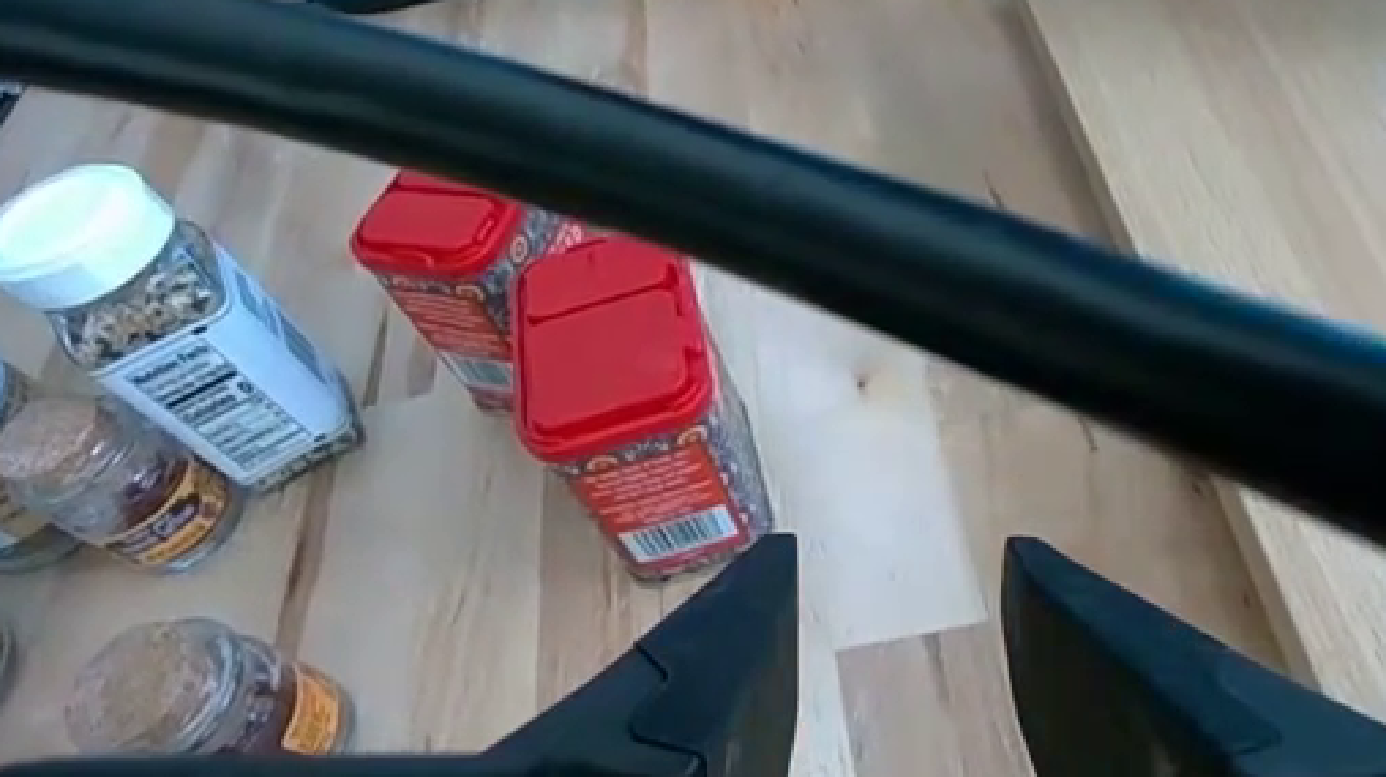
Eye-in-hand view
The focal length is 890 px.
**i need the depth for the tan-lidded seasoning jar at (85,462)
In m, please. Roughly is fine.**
0.26 m

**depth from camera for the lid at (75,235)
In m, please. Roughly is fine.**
0.23 m

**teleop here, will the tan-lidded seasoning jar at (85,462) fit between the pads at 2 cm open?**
no

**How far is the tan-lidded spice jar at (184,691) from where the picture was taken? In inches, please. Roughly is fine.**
8 in

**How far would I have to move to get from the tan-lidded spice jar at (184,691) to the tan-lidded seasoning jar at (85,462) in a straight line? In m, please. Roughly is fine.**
0.10 m

